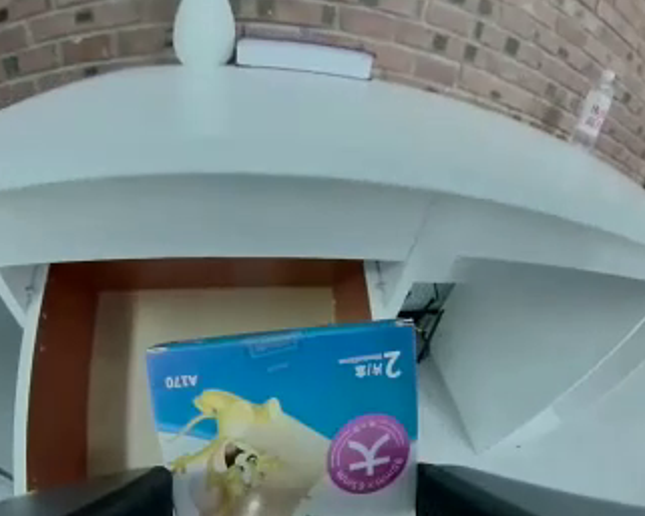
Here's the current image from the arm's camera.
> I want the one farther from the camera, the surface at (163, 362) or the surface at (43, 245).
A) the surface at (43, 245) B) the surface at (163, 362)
A
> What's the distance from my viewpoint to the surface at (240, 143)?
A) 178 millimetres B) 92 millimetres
A
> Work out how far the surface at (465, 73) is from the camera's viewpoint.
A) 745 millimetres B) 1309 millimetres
A
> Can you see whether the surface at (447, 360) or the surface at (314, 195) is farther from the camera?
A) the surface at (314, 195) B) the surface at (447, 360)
B
